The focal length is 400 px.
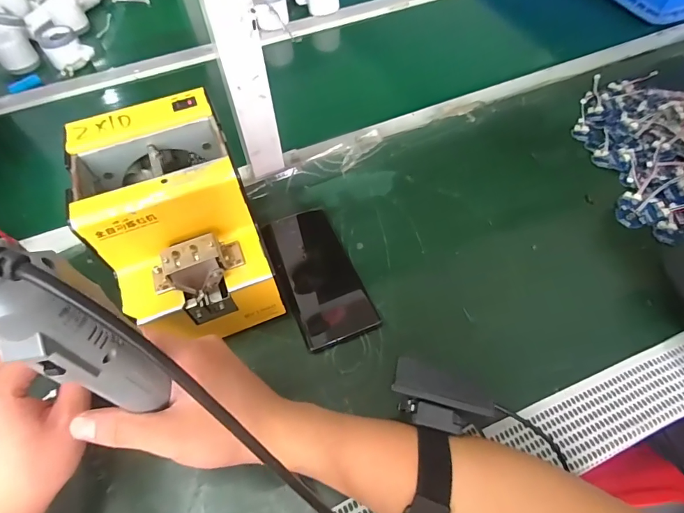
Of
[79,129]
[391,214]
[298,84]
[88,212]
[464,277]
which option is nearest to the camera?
[88,212]

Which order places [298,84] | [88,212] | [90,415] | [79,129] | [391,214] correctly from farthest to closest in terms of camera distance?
1. [298,84]
2. [391,214]
3. [79,129]
4. [88,212]
5. [90,415]

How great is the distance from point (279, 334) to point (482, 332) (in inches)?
7.62

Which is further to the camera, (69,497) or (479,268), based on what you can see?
(479,268)

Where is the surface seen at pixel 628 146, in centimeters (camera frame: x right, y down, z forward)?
(35.6, -13.7, 49.2)

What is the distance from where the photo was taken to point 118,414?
238 millimetres

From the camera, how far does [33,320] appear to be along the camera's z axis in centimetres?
15.5

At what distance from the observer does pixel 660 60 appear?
61.4cm

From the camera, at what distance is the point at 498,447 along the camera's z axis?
0.868ft

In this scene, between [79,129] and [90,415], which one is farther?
[79,129]

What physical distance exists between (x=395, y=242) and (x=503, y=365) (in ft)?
0.542

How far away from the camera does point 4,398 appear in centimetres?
25.0

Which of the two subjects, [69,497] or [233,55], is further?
[233,55]

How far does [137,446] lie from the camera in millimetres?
238

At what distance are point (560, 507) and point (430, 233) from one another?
10.85 inches

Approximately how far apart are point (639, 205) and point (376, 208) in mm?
297

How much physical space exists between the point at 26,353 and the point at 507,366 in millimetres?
347

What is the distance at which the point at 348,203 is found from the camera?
475mm

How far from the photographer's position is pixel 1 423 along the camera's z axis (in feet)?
0.805

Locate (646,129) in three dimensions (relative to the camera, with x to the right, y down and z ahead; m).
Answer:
(0.379, -0.158, 0.492)

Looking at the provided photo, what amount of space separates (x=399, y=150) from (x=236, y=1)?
0.852ft

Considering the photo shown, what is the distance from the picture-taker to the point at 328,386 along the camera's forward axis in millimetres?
350

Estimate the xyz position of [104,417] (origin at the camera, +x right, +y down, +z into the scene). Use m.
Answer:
(-0.142, 0.096, 0.236)
